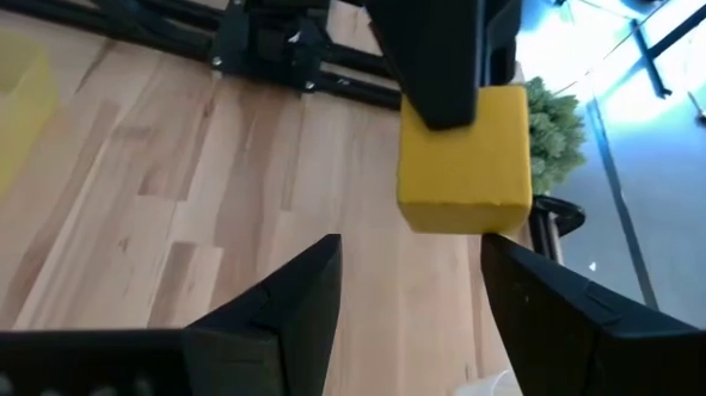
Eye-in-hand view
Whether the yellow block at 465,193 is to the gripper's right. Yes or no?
Yes
